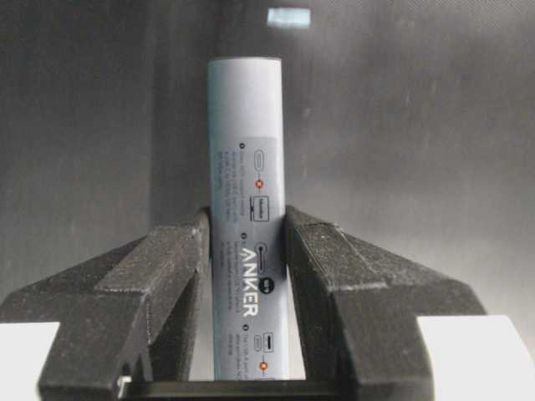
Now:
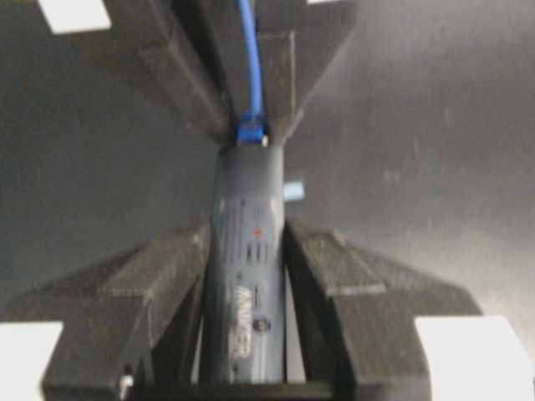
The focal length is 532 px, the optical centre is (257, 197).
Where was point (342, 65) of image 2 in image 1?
out of view
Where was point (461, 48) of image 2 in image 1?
out of view
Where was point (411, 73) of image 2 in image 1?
out of view
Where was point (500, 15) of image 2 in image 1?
out of view
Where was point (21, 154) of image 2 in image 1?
out of view
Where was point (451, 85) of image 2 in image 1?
out of view
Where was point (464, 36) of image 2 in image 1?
out of view
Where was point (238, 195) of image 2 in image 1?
moved
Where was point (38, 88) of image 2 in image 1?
out of view
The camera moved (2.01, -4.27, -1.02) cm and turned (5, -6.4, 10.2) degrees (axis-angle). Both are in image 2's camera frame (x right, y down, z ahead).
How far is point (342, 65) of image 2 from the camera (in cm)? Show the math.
Match in image 1: out of view, so can't triangulate
Estimated depth ≈ 26.4 cm
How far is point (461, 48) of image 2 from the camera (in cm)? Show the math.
Match in image 1: out of view, so can't triangulate
Estimated depth ≈ 25.9 cm
